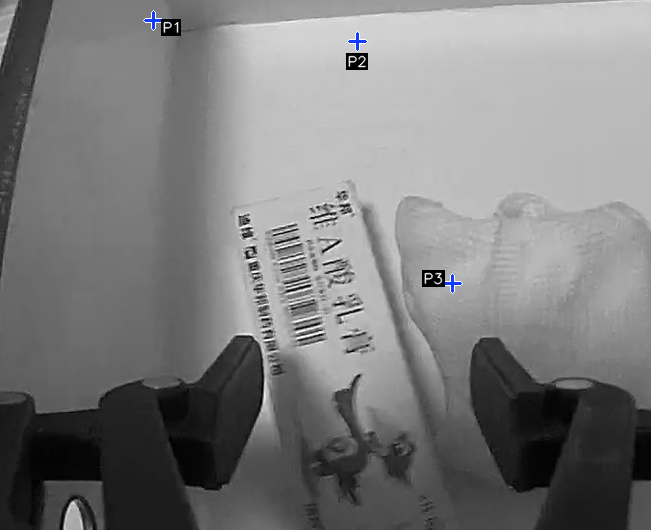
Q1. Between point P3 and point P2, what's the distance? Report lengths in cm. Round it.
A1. 13 cm

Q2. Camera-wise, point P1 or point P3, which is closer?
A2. point P3

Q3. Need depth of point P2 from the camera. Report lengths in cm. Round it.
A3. 27 cm

